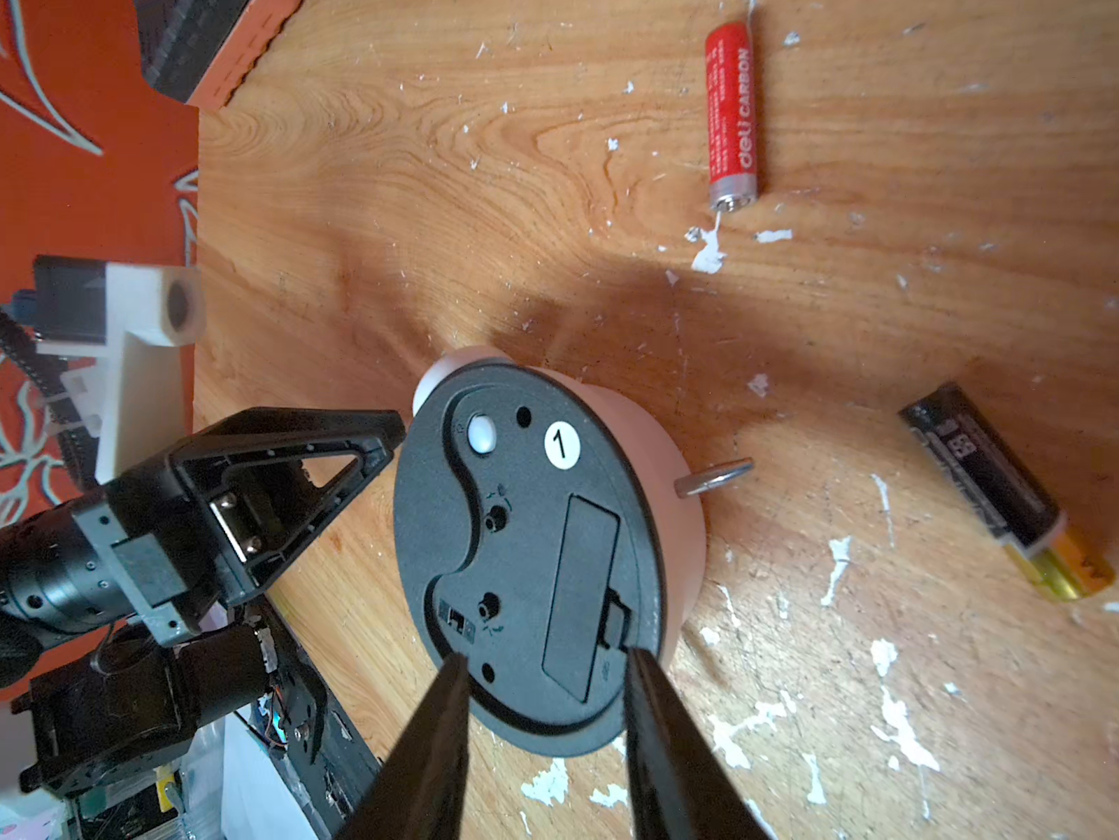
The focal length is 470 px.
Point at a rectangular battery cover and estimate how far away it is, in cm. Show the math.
Location: (580, 590)
Endpoints: (563, 687), (595, 504)
Size in pixels = sqrt((595 - 563)**2 + (687 - 504)**2) = 186 px
True size ~ 5.5 cm
Depth = focal length * true size / size in pixels = 470 * 5.5 / 186 = 13.9 cm
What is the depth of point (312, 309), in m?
0.344
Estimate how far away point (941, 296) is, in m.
0.122
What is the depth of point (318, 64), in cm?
31.6
